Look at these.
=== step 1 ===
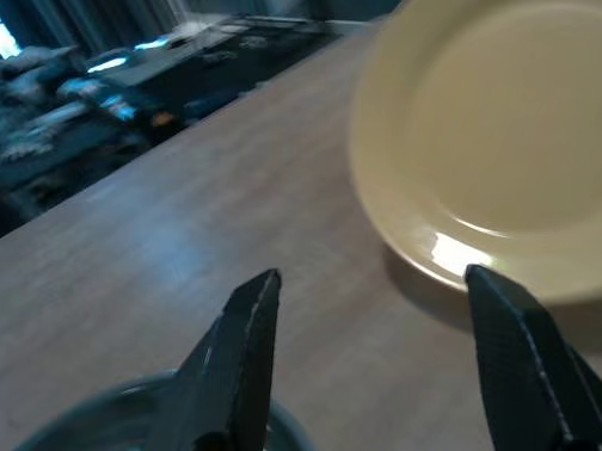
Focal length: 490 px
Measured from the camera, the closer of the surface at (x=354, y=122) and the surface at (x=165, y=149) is the surface at (x=354, y=122).
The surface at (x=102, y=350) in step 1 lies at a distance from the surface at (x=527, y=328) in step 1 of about 304 mm.
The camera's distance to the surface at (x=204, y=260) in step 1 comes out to 364 mm.
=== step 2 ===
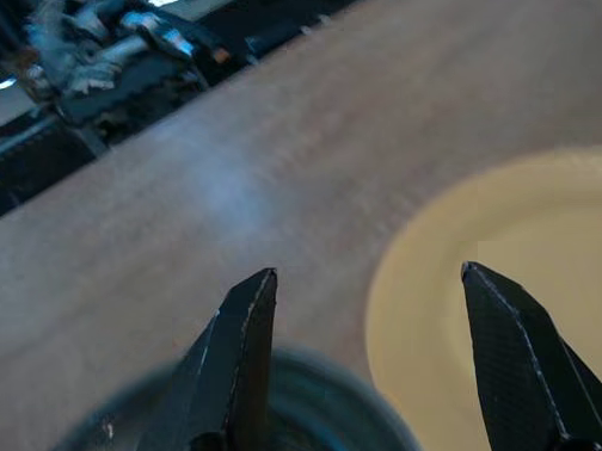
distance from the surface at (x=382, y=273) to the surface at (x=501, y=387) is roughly 175 mm
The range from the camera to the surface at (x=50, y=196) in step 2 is 492 mm.
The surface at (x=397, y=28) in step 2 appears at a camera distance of 493 mm.
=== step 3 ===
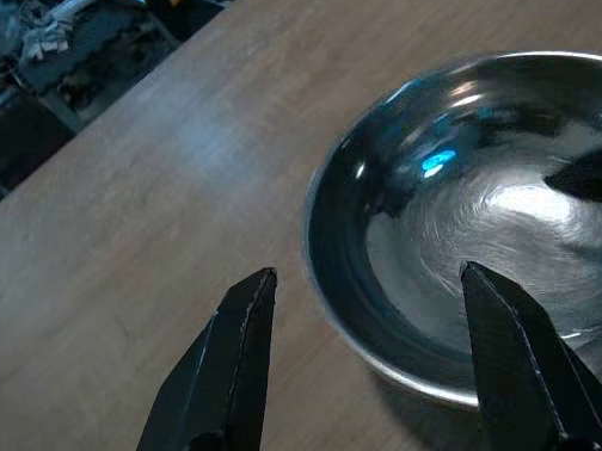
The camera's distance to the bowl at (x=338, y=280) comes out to 209 mm.
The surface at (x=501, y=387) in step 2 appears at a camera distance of 85 mm.
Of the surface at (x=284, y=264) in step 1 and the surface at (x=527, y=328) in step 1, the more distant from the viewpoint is the surface at (x=284, y=264) in step 1.
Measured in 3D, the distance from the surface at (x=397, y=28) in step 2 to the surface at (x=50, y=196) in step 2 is 384 mm.
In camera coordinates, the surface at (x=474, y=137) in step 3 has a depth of 232 mm.
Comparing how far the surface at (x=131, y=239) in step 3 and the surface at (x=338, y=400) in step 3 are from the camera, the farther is the surface at (x=131, y=239) in step 3.
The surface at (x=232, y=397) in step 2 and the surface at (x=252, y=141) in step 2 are 369 mm apart.
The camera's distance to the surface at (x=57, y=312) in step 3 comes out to 350 mm.
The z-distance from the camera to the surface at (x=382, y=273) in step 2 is 260 mm.
